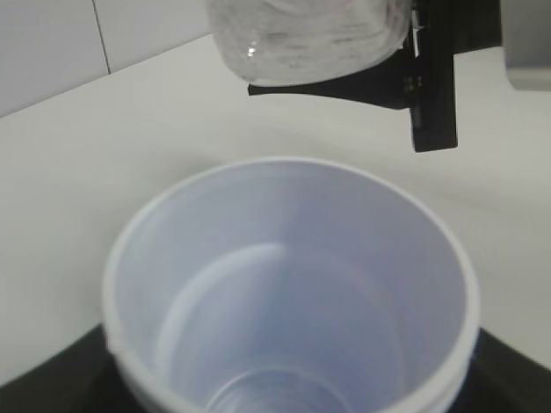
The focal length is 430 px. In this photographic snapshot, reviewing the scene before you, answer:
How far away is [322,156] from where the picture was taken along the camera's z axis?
388mm

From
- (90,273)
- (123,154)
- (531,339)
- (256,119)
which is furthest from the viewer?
(256,119)

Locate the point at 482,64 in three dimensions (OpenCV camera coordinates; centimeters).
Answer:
(26.9, -18.5, 56.3)

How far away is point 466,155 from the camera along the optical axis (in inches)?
15.57

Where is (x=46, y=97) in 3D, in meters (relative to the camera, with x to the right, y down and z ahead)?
(-0.245, -0.117, 0.462)

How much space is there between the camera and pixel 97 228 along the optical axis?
1.018 ft

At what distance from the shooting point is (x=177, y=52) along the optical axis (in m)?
0.570

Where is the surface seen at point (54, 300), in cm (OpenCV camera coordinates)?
(-13.1, 5.6, 26.0)

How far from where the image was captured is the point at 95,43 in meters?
0.481

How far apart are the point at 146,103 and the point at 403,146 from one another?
0.269m

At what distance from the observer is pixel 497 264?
291mm

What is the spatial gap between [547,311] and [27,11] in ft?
1.615

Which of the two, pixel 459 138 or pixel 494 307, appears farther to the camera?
pixel 459 138

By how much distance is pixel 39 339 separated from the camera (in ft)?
0.788

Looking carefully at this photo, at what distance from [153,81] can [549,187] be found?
415mm

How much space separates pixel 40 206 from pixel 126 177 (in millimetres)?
66

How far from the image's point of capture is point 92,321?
25.0 cm

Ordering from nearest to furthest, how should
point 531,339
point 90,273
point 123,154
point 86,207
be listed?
point 531,339 < point 90,273 < point 86,207 < point 123,154

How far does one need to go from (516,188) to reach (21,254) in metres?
0.374

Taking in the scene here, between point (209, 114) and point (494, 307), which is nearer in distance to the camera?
point (494, 307)

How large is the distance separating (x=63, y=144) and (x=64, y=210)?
98 millimetres

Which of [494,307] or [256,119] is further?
[256,119]

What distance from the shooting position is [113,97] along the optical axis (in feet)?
1.529
